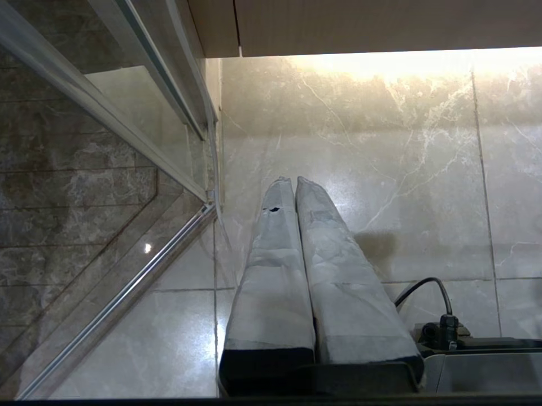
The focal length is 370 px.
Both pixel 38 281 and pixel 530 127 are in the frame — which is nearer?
pixel 38 281

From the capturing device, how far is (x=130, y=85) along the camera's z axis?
0.313 metres

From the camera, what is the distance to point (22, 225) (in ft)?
2.508

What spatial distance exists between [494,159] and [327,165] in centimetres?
37.3

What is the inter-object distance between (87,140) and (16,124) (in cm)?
16.3

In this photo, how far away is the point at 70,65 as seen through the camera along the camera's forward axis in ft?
0.741

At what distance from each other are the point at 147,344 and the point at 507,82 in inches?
38.94

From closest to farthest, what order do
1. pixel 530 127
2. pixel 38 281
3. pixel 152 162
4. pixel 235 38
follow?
pixel 152 162 < pixel 235 38 < pixel 38 281 < pixel 530 127

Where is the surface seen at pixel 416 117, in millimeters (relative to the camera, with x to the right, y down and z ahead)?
(329, -194, 839)

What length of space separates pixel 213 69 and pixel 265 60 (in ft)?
0.594

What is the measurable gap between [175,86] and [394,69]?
60.6 centimetres

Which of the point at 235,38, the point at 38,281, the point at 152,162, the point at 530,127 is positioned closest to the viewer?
the point at 152,162

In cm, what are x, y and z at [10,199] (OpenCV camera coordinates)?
(-56.1, -0.6, 77.3)

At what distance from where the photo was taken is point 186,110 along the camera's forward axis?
20.18 inches

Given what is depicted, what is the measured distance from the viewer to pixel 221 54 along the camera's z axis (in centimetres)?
61.7

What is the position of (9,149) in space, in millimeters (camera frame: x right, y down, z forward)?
(-575, -117, 790)

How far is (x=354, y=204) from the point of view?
31.90 inches

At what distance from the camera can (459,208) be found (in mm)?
812

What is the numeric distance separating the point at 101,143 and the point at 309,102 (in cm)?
47.2

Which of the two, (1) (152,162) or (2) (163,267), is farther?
(2) (163,267)

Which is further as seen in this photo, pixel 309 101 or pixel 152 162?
pixel 309 101

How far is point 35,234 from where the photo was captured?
76.2 centimetres

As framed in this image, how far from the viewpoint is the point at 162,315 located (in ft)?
2.508
